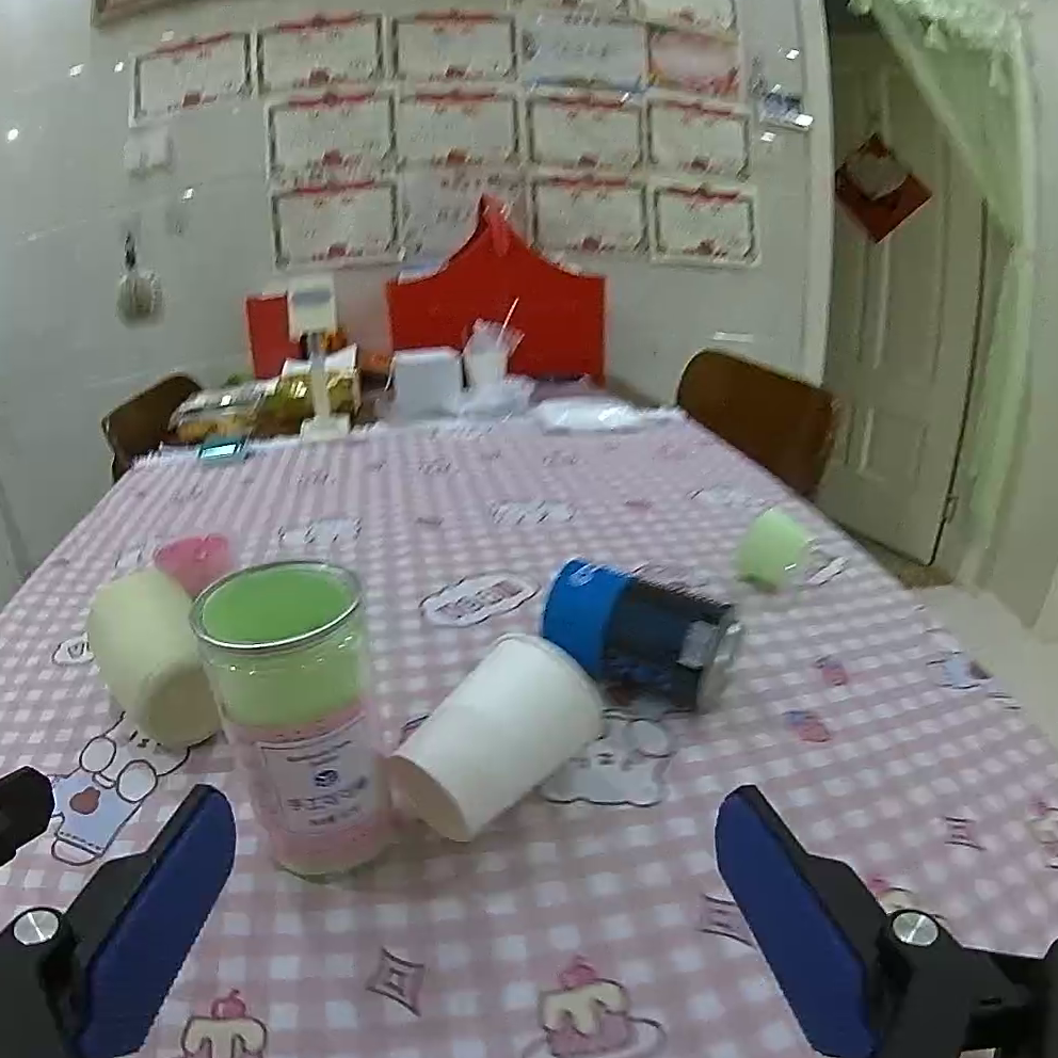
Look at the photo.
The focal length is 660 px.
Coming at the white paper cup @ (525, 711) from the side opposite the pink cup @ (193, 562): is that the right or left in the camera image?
right
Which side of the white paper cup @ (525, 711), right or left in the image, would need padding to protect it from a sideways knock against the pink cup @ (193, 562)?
left
